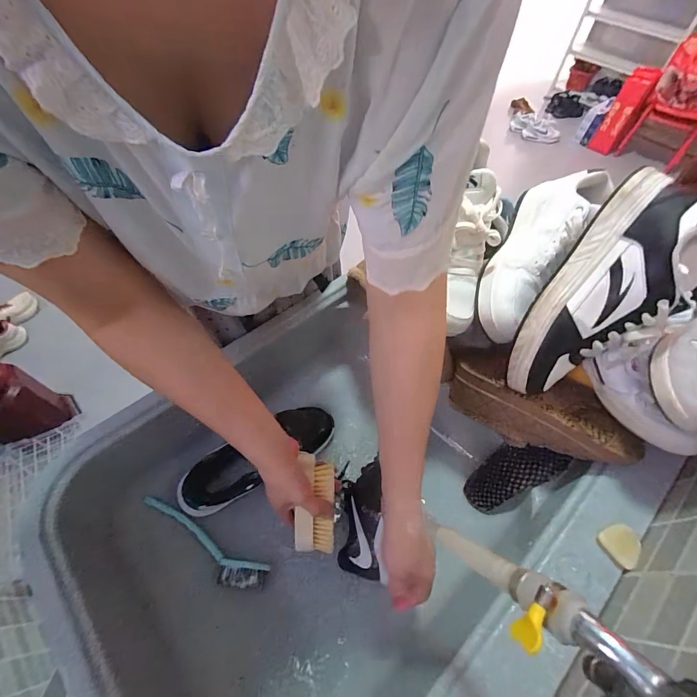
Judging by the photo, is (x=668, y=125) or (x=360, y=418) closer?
(x=360, y=418)

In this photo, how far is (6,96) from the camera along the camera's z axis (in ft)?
0.569

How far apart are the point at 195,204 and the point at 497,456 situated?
0.539 meters

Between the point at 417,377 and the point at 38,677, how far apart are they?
44.23 inches

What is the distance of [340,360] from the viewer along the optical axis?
708 mm

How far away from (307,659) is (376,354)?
0.437 m

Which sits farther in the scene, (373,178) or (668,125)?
(668,125)

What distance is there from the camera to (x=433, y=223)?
0.272 metres

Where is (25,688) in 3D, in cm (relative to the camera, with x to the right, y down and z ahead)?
(-68.6, 72.2, 74.5)

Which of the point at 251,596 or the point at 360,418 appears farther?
the point at 360,418

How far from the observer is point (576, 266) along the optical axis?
394 millimetres

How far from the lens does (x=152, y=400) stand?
500mm

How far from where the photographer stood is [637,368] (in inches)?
16.93

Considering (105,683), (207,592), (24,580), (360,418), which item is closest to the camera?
(105,683)

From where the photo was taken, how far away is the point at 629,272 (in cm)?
37.0

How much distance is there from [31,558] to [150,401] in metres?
0.883

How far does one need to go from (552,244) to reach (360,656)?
602mm

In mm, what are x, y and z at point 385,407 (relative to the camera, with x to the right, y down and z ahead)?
(41, 65, 383)

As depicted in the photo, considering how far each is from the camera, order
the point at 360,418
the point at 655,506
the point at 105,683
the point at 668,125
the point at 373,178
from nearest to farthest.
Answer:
1. the point at 373,178
2. the point at 105,683
3. the point at 655,506
4. the point at 360,418
5. the point at 668,125

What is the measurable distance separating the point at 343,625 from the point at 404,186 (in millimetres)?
569

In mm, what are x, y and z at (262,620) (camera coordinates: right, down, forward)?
(-125, 393, 507)

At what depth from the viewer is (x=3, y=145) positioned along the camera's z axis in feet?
0.609

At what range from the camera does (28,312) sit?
140.5 centimetres
